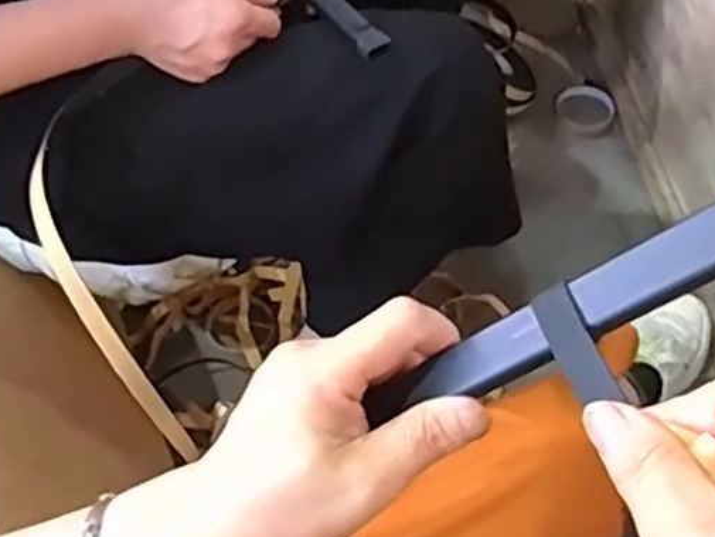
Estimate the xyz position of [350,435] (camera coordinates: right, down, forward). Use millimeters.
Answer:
(-2, 58, 300)

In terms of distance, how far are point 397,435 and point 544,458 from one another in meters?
0.235

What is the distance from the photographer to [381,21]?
644mm

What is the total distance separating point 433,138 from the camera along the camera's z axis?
65.4 centimetres

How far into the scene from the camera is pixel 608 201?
110.9 cm

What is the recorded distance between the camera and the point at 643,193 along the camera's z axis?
43.17 inches

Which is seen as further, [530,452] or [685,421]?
[530,452]

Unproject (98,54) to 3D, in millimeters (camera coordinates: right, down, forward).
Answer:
(-180, -149, 603)

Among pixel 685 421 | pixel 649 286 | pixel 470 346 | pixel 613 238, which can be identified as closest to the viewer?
pixel 685 421

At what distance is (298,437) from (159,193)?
1.404ft

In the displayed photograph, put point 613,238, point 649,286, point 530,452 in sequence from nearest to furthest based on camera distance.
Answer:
point 649,286, point 530,452, point 613,238

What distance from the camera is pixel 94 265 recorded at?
2.516 ft

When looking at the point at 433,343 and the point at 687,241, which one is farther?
the point at 433,343

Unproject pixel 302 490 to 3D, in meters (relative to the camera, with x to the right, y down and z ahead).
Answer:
(-0.019, 0.076, 0.293)

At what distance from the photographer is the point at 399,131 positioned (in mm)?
644

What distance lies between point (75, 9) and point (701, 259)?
1.533ft

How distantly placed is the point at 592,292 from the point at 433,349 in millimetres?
63

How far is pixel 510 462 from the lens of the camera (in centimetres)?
51.3

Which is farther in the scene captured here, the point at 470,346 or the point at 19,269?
the point at 19,269

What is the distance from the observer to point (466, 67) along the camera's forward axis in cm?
62.2

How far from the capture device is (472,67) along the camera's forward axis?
622 millimetres

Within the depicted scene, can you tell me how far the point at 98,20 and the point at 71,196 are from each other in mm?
151
